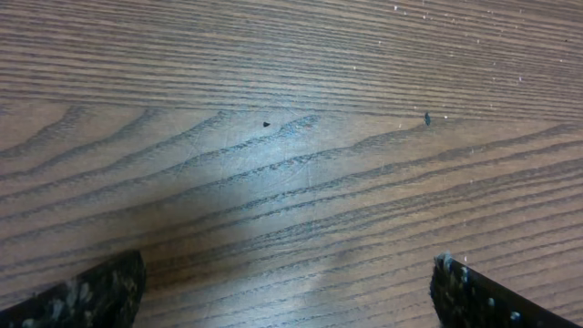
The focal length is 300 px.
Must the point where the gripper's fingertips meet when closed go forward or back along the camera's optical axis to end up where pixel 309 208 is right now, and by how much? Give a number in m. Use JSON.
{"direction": "forward", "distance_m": 0.055}

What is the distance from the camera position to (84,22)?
0.447 ft

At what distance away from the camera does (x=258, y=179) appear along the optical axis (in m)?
0.15

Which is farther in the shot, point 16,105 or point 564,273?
point 564,273

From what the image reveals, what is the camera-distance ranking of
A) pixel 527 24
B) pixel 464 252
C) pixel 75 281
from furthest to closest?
1. pixel 527 24
2. pixel 464 252
3. pixel 75 281

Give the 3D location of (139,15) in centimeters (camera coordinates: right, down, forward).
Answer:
(-7.4, -7.2, 14.3)

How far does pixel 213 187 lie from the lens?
0.461 ft

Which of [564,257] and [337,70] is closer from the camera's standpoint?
[337,70]

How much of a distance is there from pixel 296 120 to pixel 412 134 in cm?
6.9

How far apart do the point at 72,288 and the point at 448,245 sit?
0.17m

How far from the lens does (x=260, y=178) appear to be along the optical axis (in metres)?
0.15

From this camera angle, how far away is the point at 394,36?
0.18 metres

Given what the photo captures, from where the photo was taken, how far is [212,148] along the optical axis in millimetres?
143

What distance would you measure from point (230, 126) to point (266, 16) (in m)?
0.06

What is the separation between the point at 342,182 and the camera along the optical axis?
0.512 ft

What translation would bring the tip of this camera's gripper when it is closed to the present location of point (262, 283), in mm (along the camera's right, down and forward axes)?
(-13, 23, 45)

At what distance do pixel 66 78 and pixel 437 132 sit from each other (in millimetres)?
193

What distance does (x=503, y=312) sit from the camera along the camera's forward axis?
6.5 cm

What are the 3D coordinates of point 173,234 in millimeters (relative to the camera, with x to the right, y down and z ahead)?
(-54, 32, 134)

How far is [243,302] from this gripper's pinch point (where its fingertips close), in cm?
5.6

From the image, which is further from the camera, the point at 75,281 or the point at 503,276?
the point at 503,276

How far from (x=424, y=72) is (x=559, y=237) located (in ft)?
0.45

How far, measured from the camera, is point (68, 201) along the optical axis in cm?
12.5

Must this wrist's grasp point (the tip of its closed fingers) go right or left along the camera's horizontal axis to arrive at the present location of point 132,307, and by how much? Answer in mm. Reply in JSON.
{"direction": "left", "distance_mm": 48}

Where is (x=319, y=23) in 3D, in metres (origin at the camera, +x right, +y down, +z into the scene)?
(0.015, -0.079, 0.165)

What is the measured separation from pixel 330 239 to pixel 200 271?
0.06m

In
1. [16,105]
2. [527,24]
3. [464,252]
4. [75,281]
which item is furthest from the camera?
[527,24]
